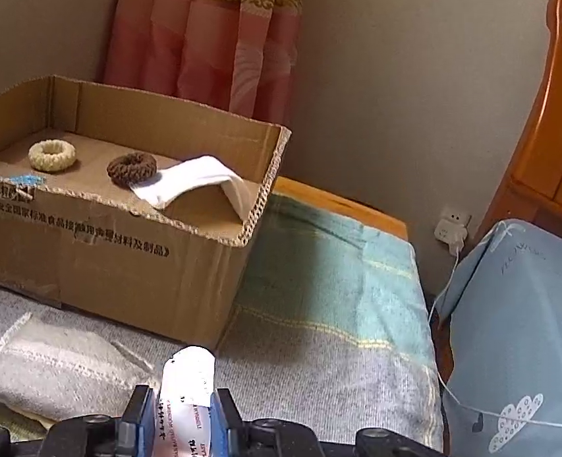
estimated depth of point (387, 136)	1.29 m.
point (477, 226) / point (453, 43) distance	0.50 m.
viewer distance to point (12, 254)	0.26 m.
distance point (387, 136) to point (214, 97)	0.55 m.
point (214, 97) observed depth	0.92 m.
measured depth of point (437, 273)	1.42 m.
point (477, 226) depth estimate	1.34 m.
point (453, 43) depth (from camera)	1.17 m.
